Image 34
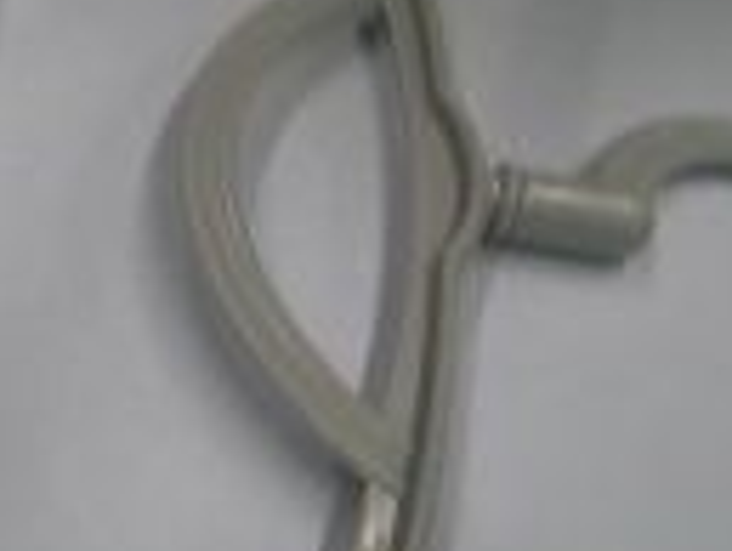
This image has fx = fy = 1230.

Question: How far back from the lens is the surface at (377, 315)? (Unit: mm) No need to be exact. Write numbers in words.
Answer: Two hundred six millimetres.

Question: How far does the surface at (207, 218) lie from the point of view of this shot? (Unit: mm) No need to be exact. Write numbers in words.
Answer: Two hundred twelve millimetres.

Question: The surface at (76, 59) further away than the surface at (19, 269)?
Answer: Yes.

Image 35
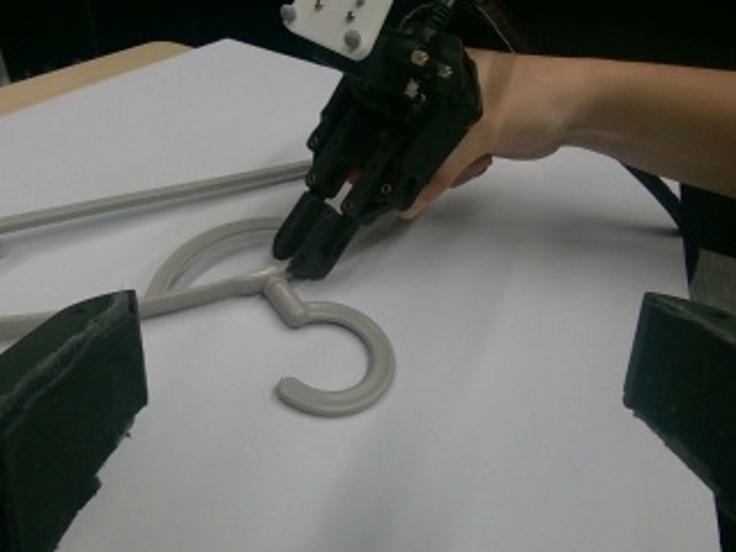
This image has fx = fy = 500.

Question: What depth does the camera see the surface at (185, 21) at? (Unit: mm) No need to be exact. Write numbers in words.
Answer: One thousand three hundred eighty-eight millimetres.

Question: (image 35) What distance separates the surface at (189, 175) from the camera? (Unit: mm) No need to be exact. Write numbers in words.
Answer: Three hundred forty-four millimetres.

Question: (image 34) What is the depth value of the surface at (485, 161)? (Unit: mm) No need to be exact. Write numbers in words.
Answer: Two hundred thirty-four millimetres.

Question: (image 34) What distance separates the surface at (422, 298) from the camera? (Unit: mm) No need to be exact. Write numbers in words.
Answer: Two hundred ten millimetres.

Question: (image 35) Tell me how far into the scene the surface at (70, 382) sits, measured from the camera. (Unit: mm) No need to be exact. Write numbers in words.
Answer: Sixty-three millimetres.

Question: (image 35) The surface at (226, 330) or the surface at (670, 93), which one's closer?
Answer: The surface at (226, 330).

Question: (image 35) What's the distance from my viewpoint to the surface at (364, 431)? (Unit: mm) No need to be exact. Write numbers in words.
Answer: Two hundred fourteen millimetres.

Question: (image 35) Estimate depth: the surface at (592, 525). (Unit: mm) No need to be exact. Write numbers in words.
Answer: Two hundred millimetres.

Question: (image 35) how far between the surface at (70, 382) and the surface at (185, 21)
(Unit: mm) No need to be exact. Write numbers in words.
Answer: One thousand five hundred ninety-six millimetres.

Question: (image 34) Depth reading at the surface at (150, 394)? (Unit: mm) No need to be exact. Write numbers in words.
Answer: One hundred eighty-six millimetres.

